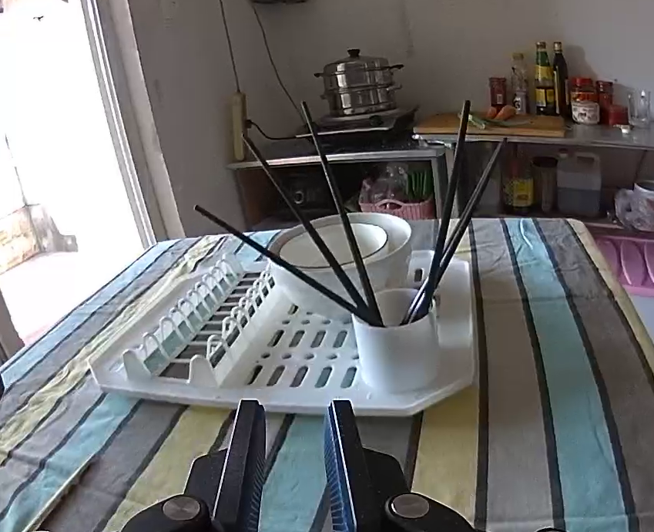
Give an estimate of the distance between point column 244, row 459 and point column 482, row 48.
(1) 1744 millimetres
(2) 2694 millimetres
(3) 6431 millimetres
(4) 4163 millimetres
(1)

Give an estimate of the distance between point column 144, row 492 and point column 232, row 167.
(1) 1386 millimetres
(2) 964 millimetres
(1)

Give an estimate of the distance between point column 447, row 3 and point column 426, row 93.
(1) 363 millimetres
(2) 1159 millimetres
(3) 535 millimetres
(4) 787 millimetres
(1)

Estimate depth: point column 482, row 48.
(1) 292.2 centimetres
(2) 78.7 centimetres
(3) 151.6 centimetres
(3)

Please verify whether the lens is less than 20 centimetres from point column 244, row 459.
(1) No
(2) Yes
(2)

